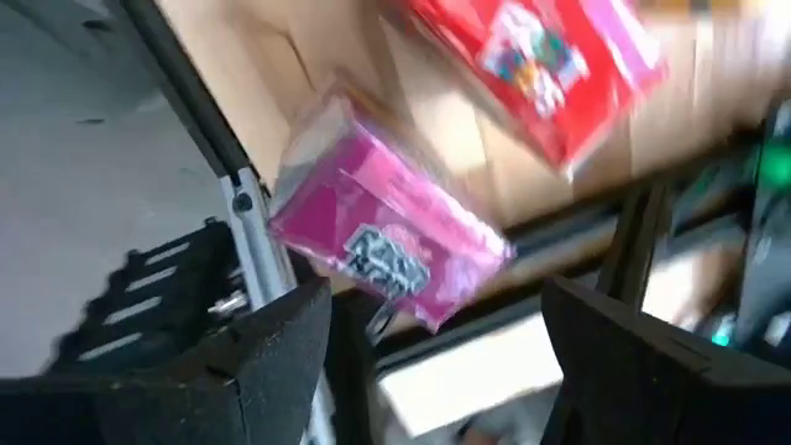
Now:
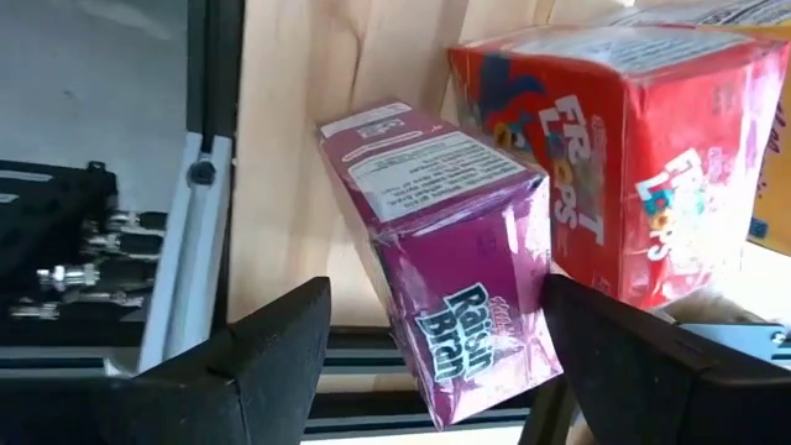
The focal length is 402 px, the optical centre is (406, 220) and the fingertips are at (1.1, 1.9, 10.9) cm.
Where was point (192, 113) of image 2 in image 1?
[213, 163]
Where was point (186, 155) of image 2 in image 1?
[226, 196]
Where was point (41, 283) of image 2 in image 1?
[215, 317]
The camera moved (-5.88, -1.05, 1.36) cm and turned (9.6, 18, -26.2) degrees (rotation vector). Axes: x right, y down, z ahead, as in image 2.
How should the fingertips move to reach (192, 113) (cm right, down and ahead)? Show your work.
Same point in image 1: (213, 163)
Lens distortion: small
Corrected for the turn = (213, 163) rotated by (-9.6, -18, 26.2) degrees = (81, 98)
Shift in x = 81 - 192 = -111 px
Pixels from centre = 81 - 406 = -325 px
Depth = (focal length * move right - pixels from centre * move ahead) / shift = (402 * (-5.88) - (-325) * 1.36) / (-111) = (-2363.76 - (-442)) / (-111) = -1921.76 / (-111) = 17.3 cm
Right of the camera = (x - centre x) * depth / focal length = (192 - 406) * 17.3 / 402 = -9.2 cm
Down from the camera = (y - centre y) * depth / focal length = (113 - 220) * 17.3 / 402 = -4.6 cm
Offset = (right, down, depth) - fingertips = (-9.2, -4.6, 17.3) - (1.1, 1.9, 10.9) = (-10.3, -6.5, 6.4) cm
Between the fingers? no
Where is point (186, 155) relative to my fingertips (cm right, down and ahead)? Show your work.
Same point in image 1: (226, 196)
Lens distortion: small
Corrected for the turn = (226, 196) rotated by (-9.6, -18, 26.2) degrees = (74, 139)
Shift in x = 74 - 186 = -112 px
Pixels from centre = 74 - 406 = -332 px
Depth = (focal length * move right - pixels from centre * move ahead) / shift = (402 * (-5.88) - (-332) * 1.36) / (-112) = (-2363.76 - (-451.52)) / (-112) = -1912.24 / (-112) = 17.1 cm
Right of the camera = (x - centre x) * depth / focal length = (186 - 406) * 17.1 / 402 = -9.4 cm
Down from the camera = (y - centre y) * depth / focal length = (155 - 220) * 17.1 / 402 = -2.8 cm
Offset = (right, down, depth) - fingertips = (-9.4, -2.8, 17.1) - (1.1, 1.9, 10.9) = (-10.5, -4.7, 6.2) cm
Between the fingers? no
